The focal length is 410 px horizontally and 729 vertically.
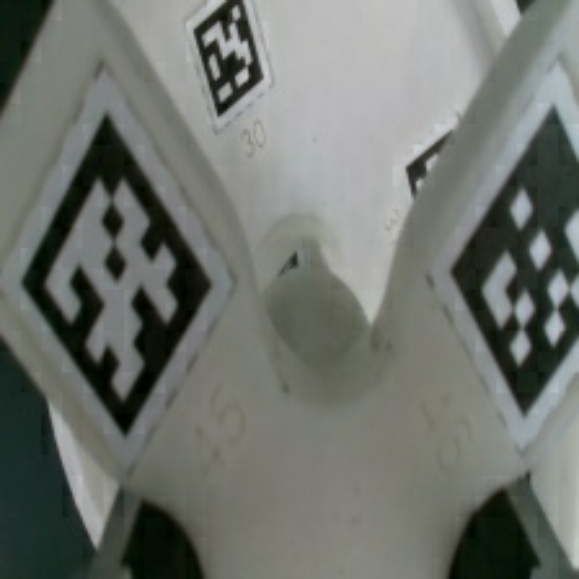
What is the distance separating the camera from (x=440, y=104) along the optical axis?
0.157 metres

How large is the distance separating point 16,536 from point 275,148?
156 millimetres

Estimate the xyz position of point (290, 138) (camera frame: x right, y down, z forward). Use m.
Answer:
(-0.001, -0.032, 0.157)

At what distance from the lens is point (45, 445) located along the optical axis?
182 mm

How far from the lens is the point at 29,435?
181 millimetres

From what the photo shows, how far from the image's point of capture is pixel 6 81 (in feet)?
0.527

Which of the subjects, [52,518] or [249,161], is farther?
[52,518]

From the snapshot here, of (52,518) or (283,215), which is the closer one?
(283,215)

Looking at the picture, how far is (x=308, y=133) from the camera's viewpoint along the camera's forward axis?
157mm

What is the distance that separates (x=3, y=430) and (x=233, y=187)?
121 mm

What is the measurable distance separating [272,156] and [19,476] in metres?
0.140

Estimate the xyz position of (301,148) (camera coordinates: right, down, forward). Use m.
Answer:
(0.003, -0.030, 0.157)

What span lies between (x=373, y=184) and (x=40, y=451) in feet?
0.522

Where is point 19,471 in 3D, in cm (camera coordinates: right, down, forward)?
(-12.3, 4.7, 18.3)

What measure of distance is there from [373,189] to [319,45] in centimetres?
3.7

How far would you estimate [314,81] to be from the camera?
0.505ft

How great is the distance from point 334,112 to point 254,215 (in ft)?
0.125

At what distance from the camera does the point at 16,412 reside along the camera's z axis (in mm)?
179

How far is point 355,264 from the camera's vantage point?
0.164 m

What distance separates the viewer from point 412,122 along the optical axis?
0.157 metres

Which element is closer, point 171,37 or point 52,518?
point 171,37
